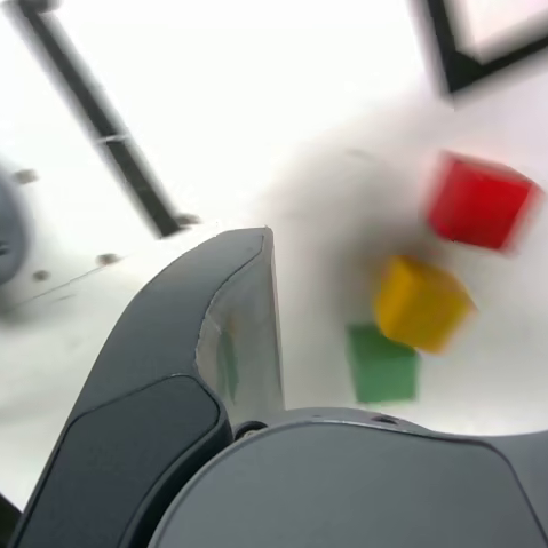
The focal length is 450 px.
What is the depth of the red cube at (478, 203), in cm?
23.9
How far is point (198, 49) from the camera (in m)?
0.237
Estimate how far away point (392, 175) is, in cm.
26.6
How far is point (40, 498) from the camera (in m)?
0.061
